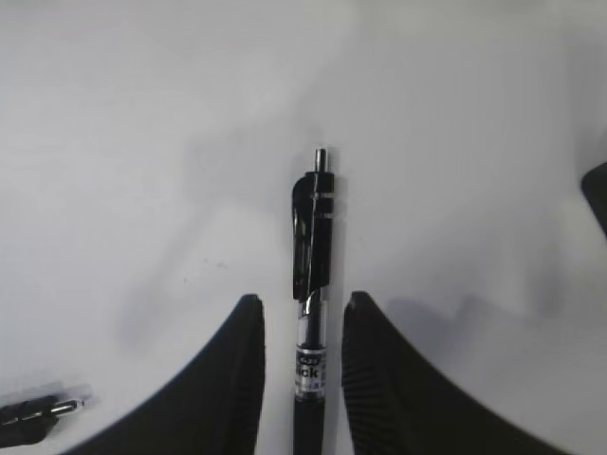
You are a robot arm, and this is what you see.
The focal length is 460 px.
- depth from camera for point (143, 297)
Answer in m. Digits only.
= 0.18
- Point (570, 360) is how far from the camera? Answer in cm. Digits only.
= 18
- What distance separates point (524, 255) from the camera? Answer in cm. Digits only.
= 18
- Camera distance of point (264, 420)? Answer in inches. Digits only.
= 7
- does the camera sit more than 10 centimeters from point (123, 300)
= Yep
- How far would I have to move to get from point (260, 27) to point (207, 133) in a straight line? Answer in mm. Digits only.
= 46
